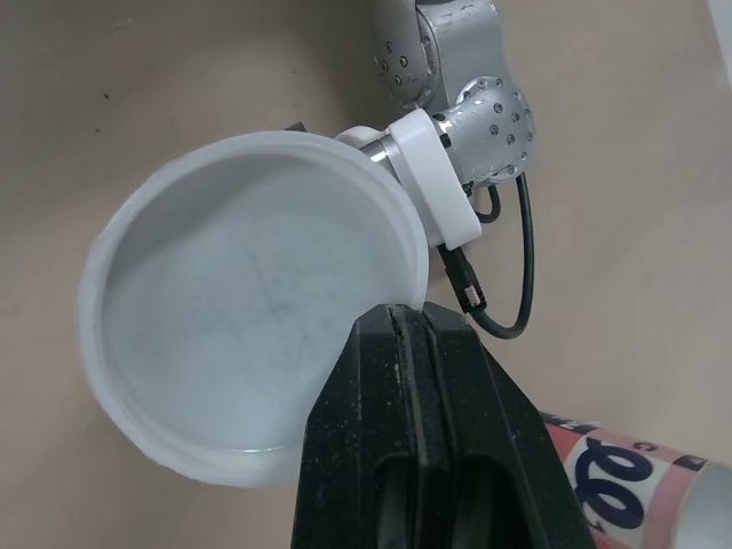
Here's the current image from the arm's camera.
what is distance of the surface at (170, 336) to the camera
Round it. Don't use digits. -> Ten centimetres.
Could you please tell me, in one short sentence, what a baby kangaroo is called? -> A baby kangaroo is called a joey.
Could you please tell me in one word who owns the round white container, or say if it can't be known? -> Unknown
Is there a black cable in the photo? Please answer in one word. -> Yes
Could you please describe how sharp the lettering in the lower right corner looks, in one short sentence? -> The lettering looks somewhat soft and blurry.
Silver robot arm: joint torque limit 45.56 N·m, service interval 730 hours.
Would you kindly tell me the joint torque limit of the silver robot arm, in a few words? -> 45.56 N·m
